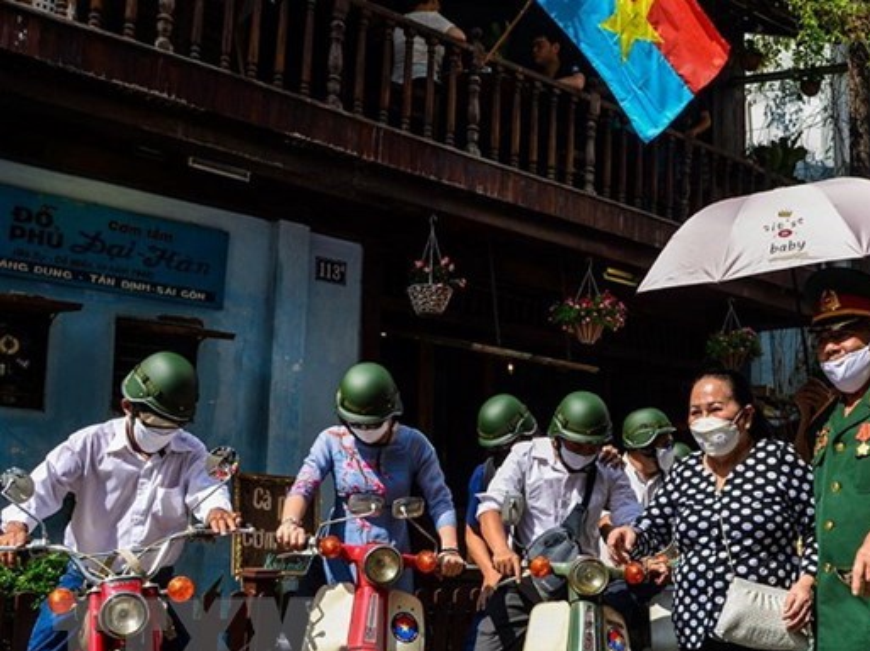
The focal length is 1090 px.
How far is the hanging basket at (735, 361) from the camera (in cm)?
1159.8
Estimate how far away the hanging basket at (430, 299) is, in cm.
897.7
